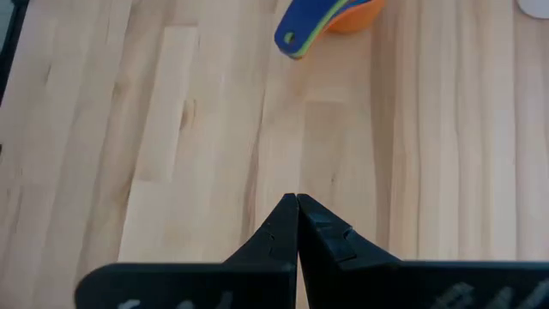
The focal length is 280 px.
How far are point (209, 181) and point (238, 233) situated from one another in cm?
6.3

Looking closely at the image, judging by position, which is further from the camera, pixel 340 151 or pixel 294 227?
pixel 340 151

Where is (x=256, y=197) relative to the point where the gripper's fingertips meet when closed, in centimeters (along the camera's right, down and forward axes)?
(-2.7, 2.4, 18.1)

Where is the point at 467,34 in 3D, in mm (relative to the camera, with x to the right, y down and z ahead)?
(210, -132, 298)

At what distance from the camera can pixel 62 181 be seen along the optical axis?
1.041 ft

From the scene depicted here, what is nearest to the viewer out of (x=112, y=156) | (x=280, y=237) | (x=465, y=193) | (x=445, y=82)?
(x=280, y=237)

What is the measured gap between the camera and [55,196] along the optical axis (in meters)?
0.315

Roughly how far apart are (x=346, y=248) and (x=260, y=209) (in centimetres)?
22.7

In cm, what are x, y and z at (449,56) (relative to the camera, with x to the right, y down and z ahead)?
(19.0, -10.7, 29.6)

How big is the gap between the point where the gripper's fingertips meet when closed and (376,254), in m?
0.049

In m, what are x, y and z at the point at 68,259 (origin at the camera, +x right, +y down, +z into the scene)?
(-0.222, 0.111, 0.300)

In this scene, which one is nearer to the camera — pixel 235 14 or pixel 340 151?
pixel 340 151

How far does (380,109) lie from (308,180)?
10.7 centimetres

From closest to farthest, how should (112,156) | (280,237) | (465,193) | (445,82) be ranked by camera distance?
(280,237) < (465,193) < (445,82) < (112,156)

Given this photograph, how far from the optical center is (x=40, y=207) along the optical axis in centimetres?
31.4

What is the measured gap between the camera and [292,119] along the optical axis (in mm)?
301

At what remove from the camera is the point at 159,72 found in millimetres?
328

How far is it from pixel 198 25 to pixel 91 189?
22.7 centimetres

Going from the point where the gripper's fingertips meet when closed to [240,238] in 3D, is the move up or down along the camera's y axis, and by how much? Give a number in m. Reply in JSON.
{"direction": "down", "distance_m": 0.064}

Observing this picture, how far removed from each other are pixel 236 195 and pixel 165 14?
240 mm

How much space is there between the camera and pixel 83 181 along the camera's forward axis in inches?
12.38

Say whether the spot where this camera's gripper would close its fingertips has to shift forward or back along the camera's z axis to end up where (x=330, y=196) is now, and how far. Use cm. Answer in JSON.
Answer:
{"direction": "forward", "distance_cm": 17.4}

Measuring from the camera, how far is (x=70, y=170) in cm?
31.8

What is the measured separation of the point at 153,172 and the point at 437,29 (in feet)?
1.140

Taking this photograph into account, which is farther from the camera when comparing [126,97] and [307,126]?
[126,97]

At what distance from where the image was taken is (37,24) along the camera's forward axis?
360 mm

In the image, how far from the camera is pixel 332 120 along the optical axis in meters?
0.296
